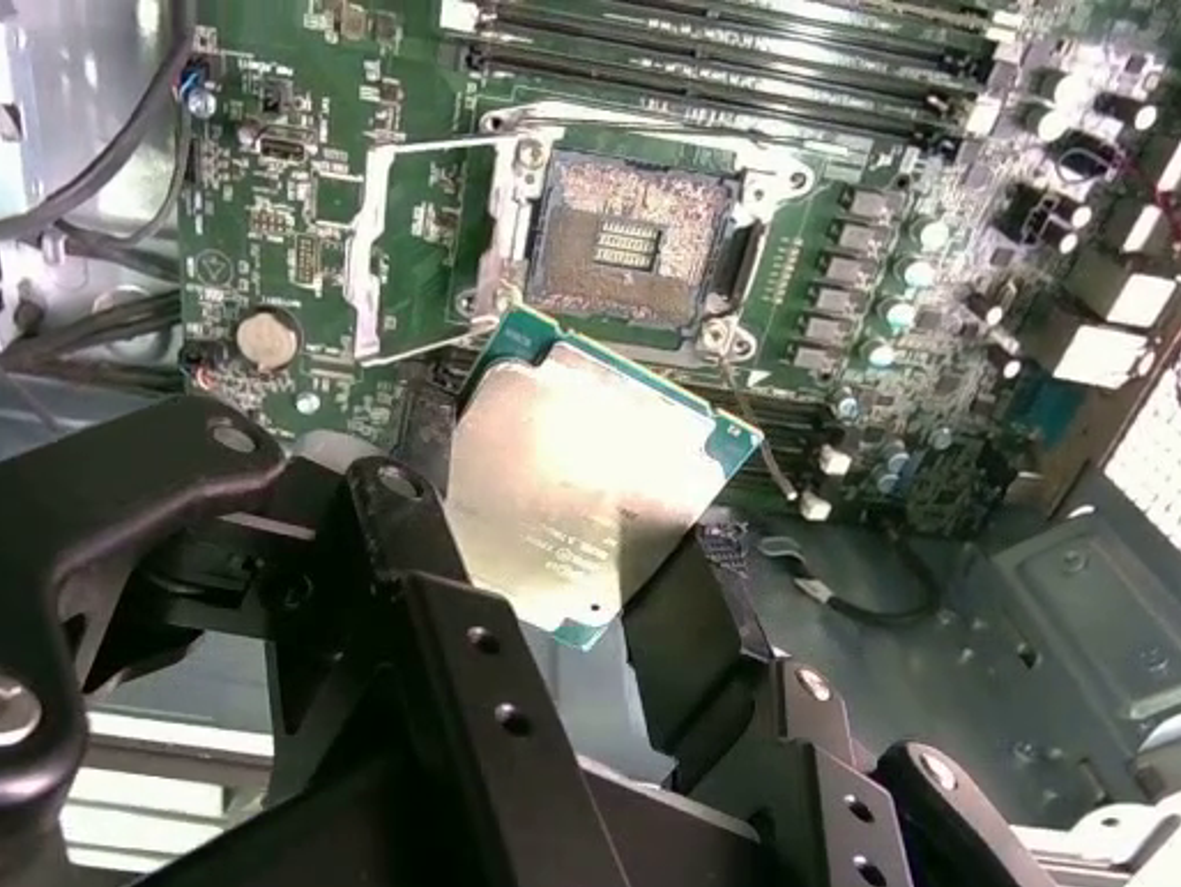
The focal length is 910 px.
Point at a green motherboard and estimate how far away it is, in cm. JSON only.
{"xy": [864, 220], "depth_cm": 28.3}
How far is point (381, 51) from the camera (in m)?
0.261
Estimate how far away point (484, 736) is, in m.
0.076
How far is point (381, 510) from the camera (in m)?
0.107
